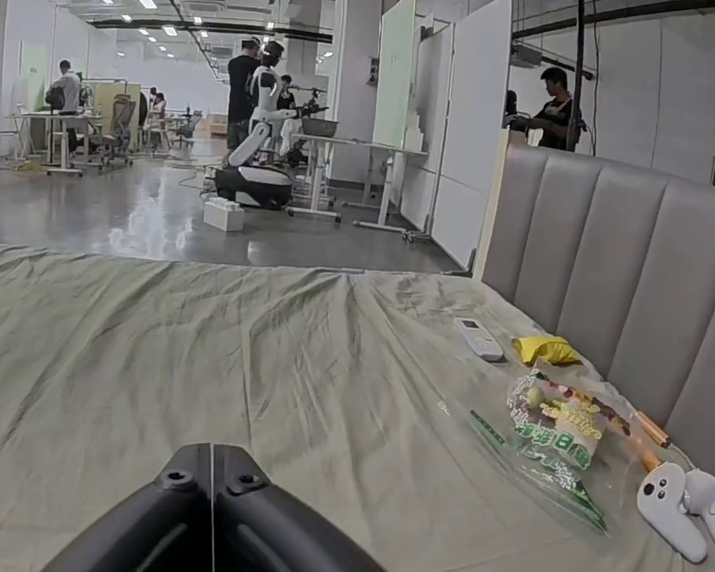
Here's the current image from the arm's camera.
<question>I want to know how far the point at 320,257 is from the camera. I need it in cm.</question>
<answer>287.4cm or so.</answer>
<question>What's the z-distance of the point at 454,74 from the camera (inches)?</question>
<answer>126.3in, roughly.</answer>
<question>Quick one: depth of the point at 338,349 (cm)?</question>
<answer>Looks like 68.7cm.</answer>
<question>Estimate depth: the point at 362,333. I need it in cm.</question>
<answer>Somewhere near 75.9cm.</answer>
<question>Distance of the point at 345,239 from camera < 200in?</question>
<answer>Yes.</answer>
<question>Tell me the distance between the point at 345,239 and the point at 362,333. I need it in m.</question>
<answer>~2.723m</answer>
